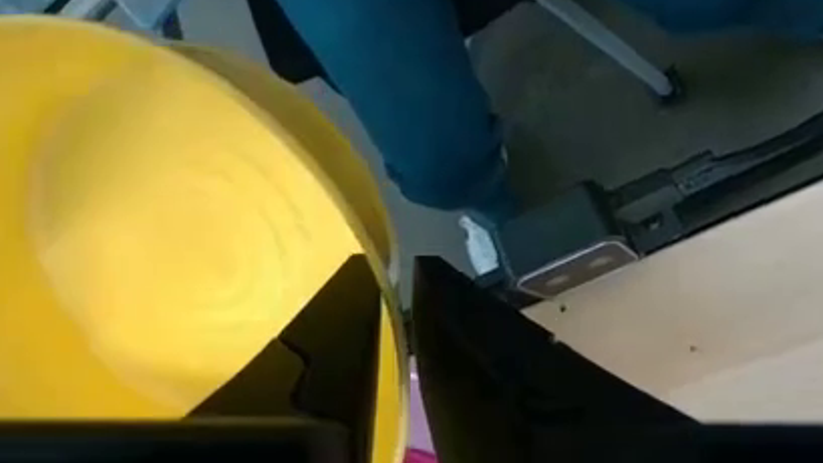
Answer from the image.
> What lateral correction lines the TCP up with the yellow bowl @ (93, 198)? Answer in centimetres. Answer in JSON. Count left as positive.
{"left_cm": 7.0}
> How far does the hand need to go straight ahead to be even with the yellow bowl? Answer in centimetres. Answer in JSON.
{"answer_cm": 4.4}
